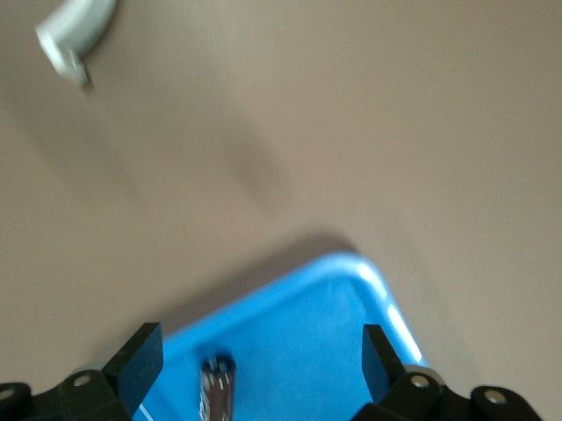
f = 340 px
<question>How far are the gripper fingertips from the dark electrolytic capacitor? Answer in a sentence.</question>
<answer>That's about 139 mm.</answer>
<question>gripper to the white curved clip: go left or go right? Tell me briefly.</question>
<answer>My answer: left.</answer>
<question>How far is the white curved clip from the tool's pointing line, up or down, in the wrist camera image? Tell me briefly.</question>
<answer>Looks like 183 mm up.</answer>
